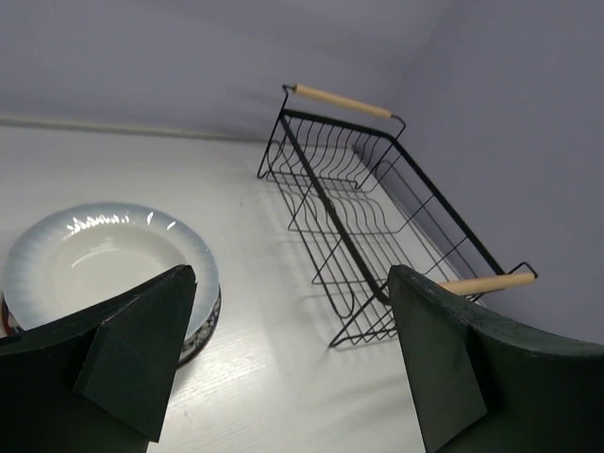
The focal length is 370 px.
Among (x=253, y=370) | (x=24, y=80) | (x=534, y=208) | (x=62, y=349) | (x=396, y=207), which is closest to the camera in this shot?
(x=62, y=349)

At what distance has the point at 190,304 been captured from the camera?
0.142m

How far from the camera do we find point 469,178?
2.810 feet

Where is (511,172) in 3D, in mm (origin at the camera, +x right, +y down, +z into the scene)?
(444, -128, 784)

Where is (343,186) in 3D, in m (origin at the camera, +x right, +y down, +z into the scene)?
(0.096, -0.111, 0.907)

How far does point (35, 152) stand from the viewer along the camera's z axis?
55.6 centimetres

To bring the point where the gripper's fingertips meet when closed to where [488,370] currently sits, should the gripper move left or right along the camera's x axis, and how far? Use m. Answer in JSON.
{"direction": "right", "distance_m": 0.041}

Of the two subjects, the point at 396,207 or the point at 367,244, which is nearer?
the point at 367,244

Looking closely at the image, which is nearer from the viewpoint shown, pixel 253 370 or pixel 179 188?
pixel 253 370

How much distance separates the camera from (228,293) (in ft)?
1.754

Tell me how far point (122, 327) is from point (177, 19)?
0.645 metres

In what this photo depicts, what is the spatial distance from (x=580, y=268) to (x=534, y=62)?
416 mm

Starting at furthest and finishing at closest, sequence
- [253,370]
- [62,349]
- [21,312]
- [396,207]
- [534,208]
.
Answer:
[396,207], [534,208], [253,370], [21,312], [62,349]

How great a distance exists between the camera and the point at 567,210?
28.16 inches

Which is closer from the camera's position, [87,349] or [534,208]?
[87,349]

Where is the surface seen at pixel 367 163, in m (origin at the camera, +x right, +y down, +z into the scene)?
(0.180, -0.195, 1.059)

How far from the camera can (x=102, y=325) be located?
0.278ft

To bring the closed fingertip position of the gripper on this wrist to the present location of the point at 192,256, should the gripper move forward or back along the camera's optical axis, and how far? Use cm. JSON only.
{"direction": "forward", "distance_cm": 33.0}

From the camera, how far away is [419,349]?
0.366ft

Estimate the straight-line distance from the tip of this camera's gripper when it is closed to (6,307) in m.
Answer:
0.356

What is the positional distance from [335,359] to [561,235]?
1.758ft

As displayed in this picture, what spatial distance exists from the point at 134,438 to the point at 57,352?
44mm

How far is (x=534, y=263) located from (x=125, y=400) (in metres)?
0.861

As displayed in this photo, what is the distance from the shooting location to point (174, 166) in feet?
2.218

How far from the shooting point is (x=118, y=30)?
0.564m

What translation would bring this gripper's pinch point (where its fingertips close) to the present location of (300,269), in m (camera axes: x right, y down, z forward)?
(-0.001, 0.048, 0.486)
